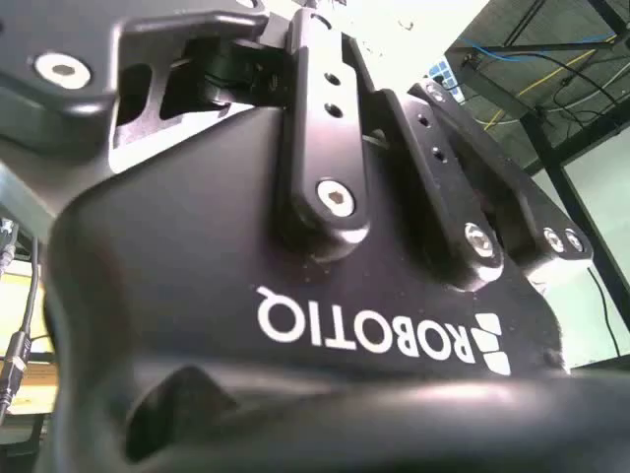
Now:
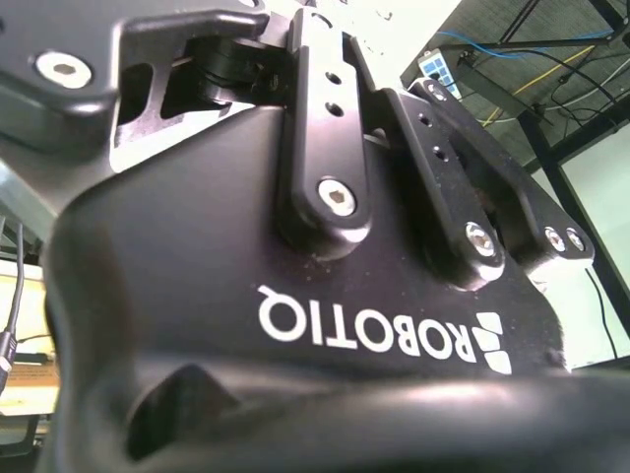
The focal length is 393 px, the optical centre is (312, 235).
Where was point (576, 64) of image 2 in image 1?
[578, 67]
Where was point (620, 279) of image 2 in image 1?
[622, 278]
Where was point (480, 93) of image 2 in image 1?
[484, 95]
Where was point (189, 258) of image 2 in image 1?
moved
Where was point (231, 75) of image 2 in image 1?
moved
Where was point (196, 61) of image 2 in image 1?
moved
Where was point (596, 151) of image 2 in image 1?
[597, 152]
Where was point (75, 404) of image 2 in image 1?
on the gripper
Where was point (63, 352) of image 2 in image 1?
on the gripper
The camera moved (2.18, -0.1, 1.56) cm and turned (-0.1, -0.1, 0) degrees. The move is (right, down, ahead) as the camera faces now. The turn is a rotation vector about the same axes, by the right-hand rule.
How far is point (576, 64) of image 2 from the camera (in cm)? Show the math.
In image 1: (578, 67)
Lens distortion: small
With the camera's turn undone = (578, 67) rotated by (0.1, 0.1, 0) degrees = (579, 66)
Parallax in x = 579 − 576 = 3 px, too small to triangulate
Depth by eye ≈ 118.8 cm
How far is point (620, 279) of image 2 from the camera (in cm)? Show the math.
In image 1: (622, 278)
Lens distortion: small
With the camera's turn undone = (622, 278) rotated by (0.1, 0.1, 0) degrees = (623, 277)
Parallax in x = 623 − 620 = 3 px, too small to triangulate
Depth by eye ≈ 128.7 cm
